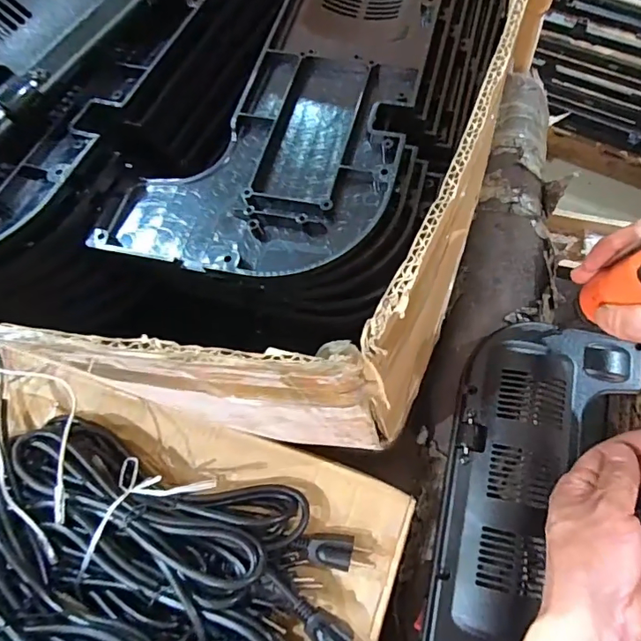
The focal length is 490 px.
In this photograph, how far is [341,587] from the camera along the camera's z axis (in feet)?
1.378

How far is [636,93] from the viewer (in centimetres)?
118.7

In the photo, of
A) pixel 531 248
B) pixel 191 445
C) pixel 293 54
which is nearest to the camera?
pixel 293 54

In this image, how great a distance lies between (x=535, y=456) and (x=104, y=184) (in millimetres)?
398

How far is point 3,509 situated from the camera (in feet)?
1.422

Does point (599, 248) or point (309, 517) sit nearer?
point (599, 248)

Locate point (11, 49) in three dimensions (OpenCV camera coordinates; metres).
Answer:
(-0.180, -0.162, 0.313)

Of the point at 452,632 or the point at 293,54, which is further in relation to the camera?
the point at 452,632

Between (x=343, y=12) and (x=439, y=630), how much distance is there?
0.509 m

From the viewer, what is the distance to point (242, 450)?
47.0 cm

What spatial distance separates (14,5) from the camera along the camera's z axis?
1.023 feet

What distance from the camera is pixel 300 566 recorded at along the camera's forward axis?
1.422ft

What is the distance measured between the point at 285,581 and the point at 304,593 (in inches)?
0.96

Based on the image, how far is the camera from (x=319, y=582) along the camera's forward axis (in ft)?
1.395

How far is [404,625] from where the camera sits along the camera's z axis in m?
0.470

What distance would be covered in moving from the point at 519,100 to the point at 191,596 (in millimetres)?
643

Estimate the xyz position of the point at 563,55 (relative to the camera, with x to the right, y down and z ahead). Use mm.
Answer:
(655, -711, 1215)

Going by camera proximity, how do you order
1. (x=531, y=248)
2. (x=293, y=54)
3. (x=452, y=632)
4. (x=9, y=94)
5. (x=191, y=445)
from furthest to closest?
(x=531, y=248)
(x=191, y=445)
(x=452, y=632)
(x=293, y=54)
(x=9, y=94)

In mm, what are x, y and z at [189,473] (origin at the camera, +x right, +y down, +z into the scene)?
(-115, 138, 479)

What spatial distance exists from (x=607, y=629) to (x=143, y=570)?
339 millimetres

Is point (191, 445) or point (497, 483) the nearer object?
point (497, 483)

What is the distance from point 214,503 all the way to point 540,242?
44.6 cm

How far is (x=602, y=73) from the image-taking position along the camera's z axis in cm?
120.0
